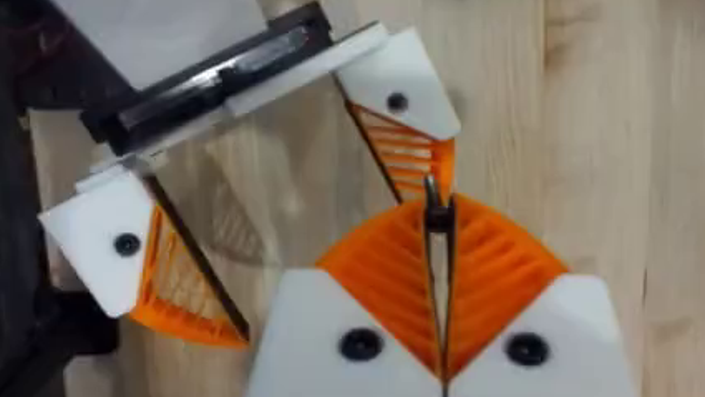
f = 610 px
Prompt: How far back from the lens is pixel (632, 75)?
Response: 0.448 metres

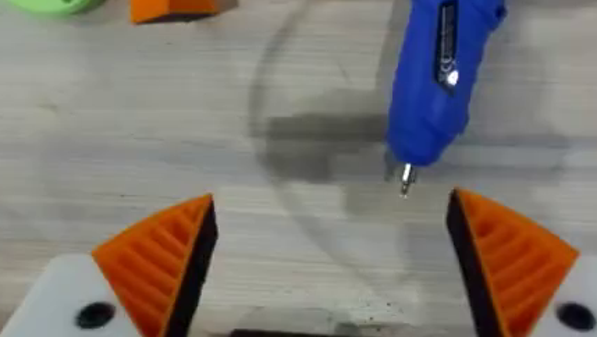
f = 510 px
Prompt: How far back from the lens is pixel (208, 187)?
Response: 0.364 metres

